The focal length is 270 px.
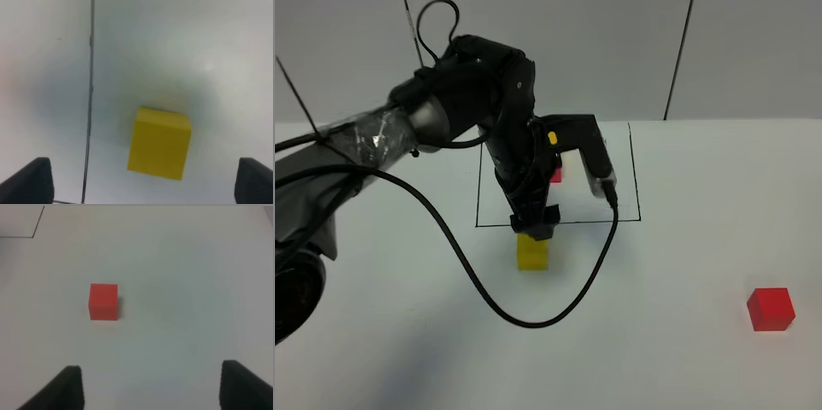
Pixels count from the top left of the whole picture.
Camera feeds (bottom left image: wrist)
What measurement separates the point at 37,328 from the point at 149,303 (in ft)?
0.561

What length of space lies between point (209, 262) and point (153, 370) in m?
0.246

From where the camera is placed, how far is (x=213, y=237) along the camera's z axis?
55.5cm

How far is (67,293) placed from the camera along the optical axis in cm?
44.1

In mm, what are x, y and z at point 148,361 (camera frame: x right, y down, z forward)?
(16, 73, 376)

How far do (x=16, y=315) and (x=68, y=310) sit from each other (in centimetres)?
7.4

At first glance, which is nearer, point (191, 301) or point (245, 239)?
point (191, 301)

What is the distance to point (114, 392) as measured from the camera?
347mm

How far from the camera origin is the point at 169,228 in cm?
56.6

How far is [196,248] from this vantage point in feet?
1.739

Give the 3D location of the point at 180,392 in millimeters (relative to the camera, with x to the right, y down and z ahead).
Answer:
(57, 109, 352)

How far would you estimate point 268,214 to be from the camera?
61.0 centimetres

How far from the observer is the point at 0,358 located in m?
0.367

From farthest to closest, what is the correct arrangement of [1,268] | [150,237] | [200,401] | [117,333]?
1. [150,237]
2. [1,268]
3. [117,333]
4. [200,401]

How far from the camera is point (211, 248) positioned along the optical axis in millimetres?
533

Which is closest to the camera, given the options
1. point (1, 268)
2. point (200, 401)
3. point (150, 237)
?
point (200, 401)

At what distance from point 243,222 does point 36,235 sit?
1.401 feet

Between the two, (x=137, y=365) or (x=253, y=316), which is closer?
(x=137, y=365)

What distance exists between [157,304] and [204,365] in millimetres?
120

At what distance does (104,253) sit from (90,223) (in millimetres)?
96

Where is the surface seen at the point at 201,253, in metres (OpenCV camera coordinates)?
(0.124, -0.104, 0.522)

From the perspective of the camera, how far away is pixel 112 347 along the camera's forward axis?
386mm

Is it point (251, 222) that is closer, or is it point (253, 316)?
point (253, 316)
